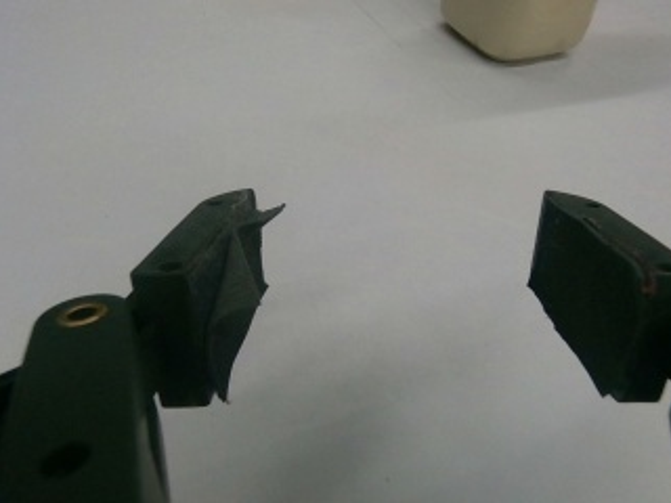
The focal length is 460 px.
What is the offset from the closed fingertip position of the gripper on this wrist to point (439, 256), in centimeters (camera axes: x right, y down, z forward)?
(2.6, 0.7, 6.7)

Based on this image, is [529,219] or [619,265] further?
[529,219]

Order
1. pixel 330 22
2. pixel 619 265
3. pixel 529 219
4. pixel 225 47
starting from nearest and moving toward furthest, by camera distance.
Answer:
pixel 619 265 < pixel 529 219 < pixel 225 47 < pixel 330 22

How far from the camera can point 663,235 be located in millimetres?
187

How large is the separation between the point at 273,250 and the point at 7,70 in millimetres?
187

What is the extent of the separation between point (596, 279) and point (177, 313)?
77 mm

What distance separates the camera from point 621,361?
0.254 feet

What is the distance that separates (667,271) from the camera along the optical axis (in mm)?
72

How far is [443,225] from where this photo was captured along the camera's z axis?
185 mm

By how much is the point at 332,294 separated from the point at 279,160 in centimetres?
7.8

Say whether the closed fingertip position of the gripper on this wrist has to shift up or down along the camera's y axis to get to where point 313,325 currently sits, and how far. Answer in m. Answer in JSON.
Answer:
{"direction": "down", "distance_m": 0.029}

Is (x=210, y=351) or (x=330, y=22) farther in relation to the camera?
(x=330, y=22)

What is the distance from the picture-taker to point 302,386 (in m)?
0.137

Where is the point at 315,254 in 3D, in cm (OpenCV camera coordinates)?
(-0.7, 0.1, 17.2)

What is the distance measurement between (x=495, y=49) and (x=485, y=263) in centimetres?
17.2

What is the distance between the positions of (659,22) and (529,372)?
0.379 meters

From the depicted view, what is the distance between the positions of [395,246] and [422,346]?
4.5 centimetres

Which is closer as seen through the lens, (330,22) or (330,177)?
(330,177)

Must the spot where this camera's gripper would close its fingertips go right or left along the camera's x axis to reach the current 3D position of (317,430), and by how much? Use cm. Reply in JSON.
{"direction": "left", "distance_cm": 1.9}

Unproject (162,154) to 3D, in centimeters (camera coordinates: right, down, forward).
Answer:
(-7.6, -4.3, 20.7)

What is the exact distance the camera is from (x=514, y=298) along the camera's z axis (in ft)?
0.529

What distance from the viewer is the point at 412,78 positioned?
0.265 metres

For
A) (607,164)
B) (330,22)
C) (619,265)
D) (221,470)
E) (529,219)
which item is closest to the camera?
(619,265)

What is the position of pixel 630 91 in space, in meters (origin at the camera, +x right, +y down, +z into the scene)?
(0.188, -0.102, 0.273)

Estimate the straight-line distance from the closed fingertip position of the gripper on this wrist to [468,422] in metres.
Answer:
0.065

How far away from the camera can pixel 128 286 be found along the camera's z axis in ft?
0.522

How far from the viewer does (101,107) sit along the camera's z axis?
0.752 ft
